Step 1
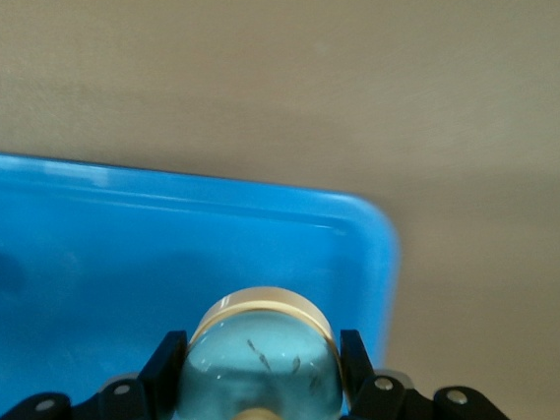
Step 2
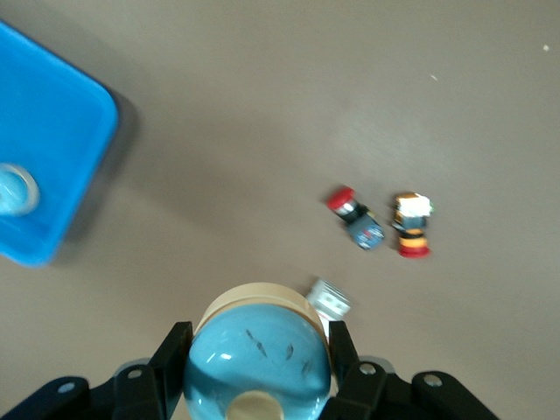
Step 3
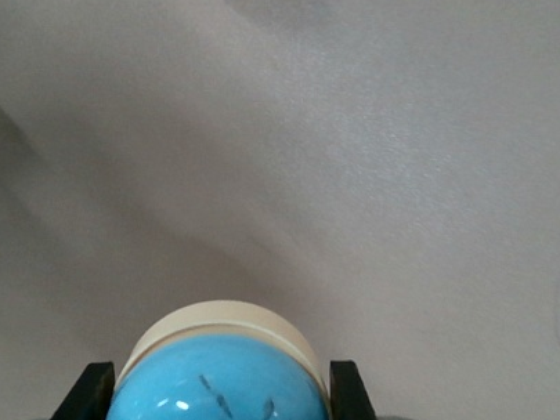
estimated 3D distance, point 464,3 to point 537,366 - 5.9 in
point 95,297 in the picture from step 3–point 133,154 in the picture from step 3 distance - 2.3 in
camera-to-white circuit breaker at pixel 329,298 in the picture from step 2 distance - 16.9 in
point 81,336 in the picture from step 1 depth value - 9.7 in
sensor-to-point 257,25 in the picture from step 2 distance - 15.5 in
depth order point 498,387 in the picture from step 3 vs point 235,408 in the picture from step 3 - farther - point 498,387 in the picture from step 3
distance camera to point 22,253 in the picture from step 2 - 17.5 in
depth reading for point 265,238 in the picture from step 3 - 8.2 in
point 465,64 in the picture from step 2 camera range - 15.5 in
